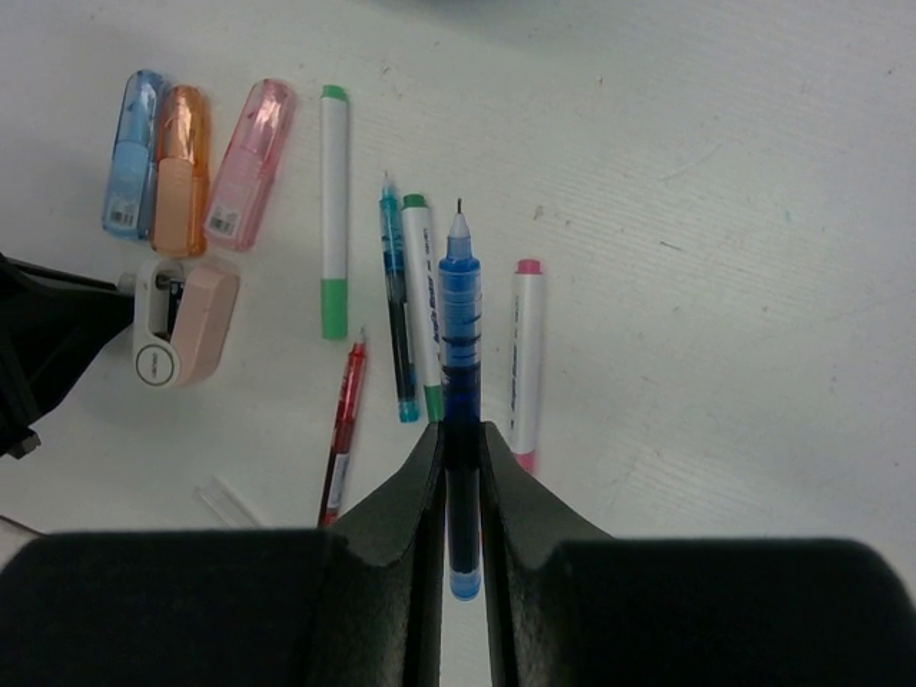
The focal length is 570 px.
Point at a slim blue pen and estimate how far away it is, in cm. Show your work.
Position in the image: (392, 236)
Endpoints: (385, 175), (408, 421)
Size in pixels = √((408 - 385)² + (421 - 175)²) = 247 px
Actual size ≈ 12.2 cm
Depth = focal length · actual size / size in pixels = 570 · 12.2 / 247 = 28.2 cm
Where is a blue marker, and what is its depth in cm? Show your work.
Position in the image: (132, 178)
Endpoints: (125, 238), (143, 70)
Size in pixels = √((143 - 125)² + (238 - 70)²) = 169 px
Actual size ≈ 8.4 cm
Depth = focal length · actual size / size in pixels = 570 · 8.4 / 169 = 28.3 cm
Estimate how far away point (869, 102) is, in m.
0.243
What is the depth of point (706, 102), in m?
0.252
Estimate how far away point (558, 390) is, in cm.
27.7
